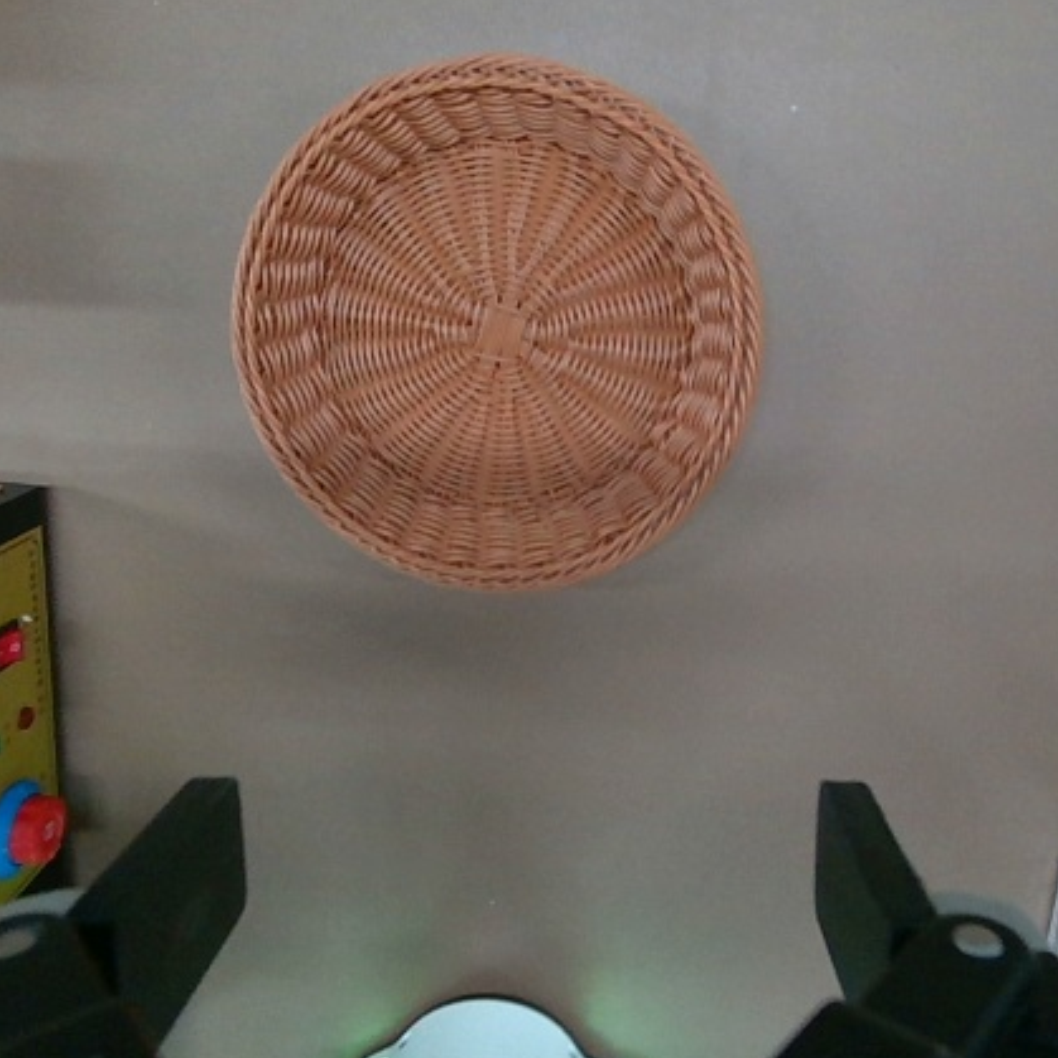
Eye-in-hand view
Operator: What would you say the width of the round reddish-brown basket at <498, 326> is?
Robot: 11.3 inches
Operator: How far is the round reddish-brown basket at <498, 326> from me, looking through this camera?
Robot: 22.8 inches
